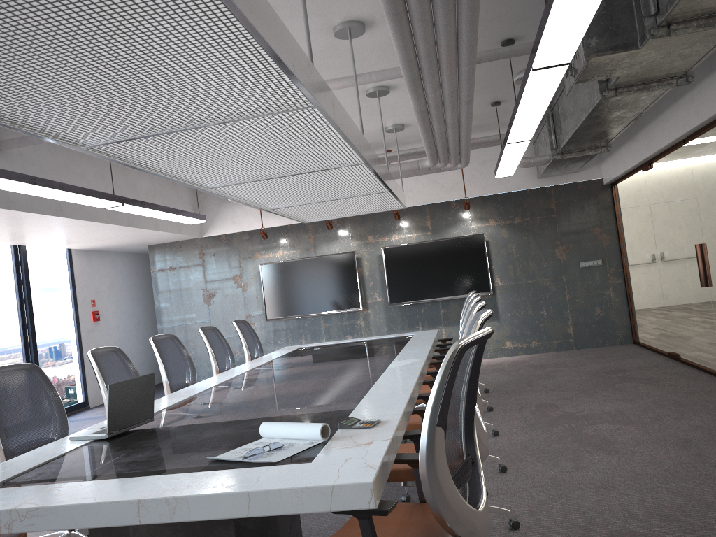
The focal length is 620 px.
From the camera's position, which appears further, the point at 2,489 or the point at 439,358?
the point at 439,358

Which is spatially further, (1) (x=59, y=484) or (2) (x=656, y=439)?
(2) (x=656, y=439)

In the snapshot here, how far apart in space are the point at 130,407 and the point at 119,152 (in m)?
1.45

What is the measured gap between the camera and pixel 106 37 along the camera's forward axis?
2111 millimetres

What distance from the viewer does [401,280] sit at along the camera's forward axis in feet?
32.1

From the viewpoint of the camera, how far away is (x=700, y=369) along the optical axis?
21.9 feet

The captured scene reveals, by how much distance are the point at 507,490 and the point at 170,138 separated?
2.90 m

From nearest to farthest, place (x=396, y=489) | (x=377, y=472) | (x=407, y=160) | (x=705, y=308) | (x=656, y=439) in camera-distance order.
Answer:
(x=377, y=472) < (x=396, y=489) < (x=656, y=439) < (x=705, y=308) < (x=407, y=160)

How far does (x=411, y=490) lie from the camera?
4.06 metres

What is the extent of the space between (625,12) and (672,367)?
178 inches

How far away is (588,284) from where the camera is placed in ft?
31.0

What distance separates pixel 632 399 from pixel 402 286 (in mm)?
4512

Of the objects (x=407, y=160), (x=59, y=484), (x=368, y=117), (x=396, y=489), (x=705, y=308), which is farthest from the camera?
(x=407, y=160)

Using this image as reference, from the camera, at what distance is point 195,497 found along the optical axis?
6.72 ft

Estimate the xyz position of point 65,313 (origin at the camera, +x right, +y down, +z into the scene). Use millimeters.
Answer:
(-4545, 700, 9630)

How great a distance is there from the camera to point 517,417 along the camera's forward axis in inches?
224

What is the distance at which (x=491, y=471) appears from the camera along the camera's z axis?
4.23 metres

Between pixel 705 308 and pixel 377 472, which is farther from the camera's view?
pixel 705 308

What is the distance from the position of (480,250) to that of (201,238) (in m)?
4.62

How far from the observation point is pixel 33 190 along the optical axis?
4.91 m

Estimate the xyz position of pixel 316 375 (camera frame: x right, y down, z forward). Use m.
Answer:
(-0.31, 0.80, 4.68)

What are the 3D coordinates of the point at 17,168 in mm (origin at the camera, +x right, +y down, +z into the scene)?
(-3408, -998, 6213)

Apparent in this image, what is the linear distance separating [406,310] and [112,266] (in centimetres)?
532
